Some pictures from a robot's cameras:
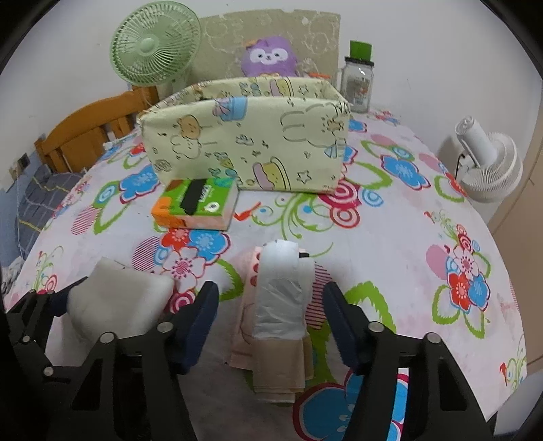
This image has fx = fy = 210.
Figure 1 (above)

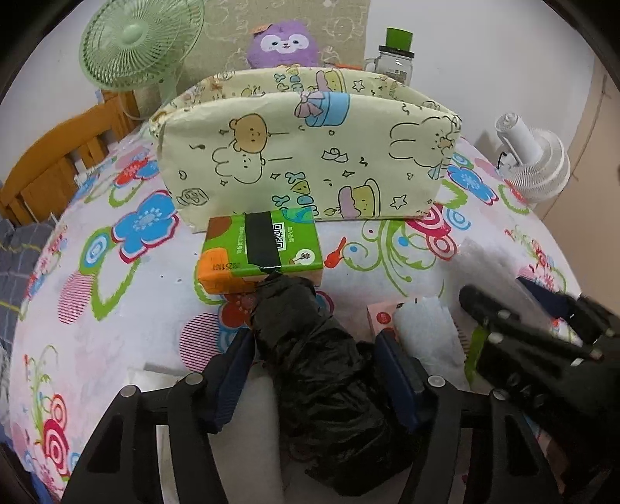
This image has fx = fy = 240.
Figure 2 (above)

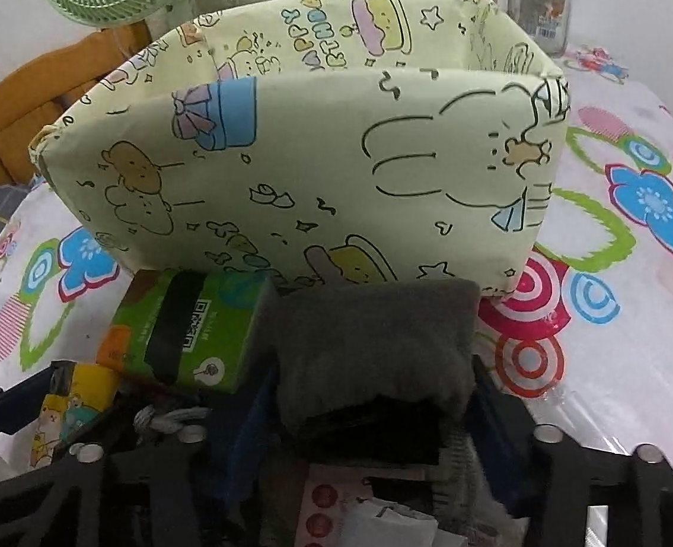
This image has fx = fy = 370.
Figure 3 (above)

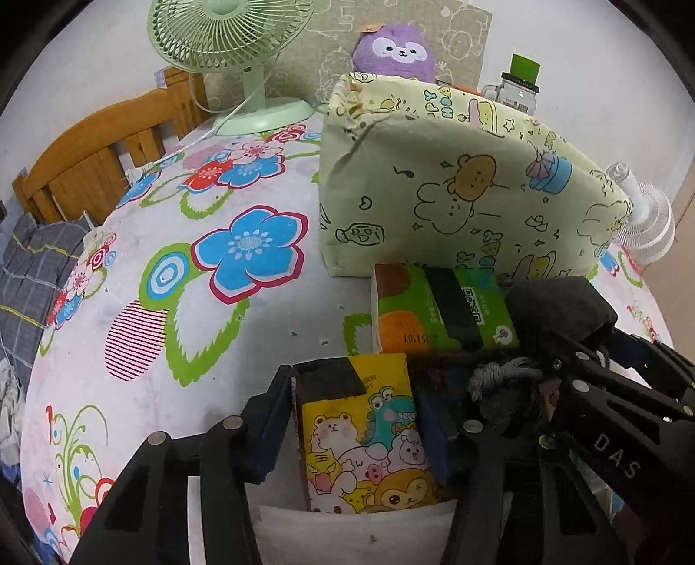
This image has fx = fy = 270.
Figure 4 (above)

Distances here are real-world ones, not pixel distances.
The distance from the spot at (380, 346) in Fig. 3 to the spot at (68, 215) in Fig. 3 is 11.5 inches.
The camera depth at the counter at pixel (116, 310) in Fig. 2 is 5.1 inches.
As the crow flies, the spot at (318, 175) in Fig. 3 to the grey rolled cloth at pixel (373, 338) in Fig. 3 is 2.0 inches.
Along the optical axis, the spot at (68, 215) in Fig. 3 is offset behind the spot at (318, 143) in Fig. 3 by 6.1 inches.
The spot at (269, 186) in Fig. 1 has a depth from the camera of 8.0 inches.
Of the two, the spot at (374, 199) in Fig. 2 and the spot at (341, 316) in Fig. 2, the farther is the spot at (374, 199) in Fig. 2.
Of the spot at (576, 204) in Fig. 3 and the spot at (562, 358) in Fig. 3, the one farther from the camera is the spot at (576, 204) in Fig. 3.
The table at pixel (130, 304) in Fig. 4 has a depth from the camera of 5.6 inches.
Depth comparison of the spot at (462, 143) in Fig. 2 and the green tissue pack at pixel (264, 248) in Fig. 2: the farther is the spot at (462, 143) in Fig. 2.
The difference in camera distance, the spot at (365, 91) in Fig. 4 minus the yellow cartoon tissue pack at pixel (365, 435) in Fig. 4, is 3.3 inches.
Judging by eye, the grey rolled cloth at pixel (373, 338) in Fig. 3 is 4.2 inches from the camera.
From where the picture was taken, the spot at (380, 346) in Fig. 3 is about 4.1 inches away.
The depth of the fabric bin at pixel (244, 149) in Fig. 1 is 6.8 inches.
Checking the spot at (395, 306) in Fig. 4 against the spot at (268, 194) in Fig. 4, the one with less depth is the spot at (395, 306) in Fig. 4.
